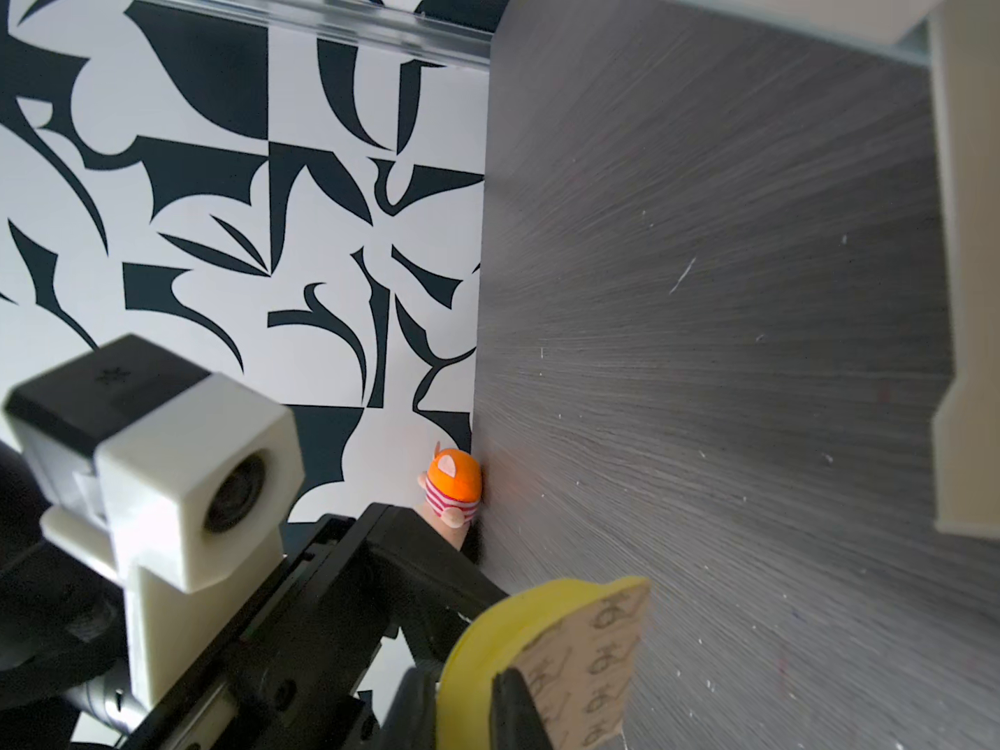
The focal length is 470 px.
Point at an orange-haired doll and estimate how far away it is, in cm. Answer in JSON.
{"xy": [452, 481], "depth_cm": 59.6}
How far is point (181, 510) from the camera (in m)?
0.08
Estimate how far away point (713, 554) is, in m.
0.22
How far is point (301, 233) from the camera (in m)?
0.65
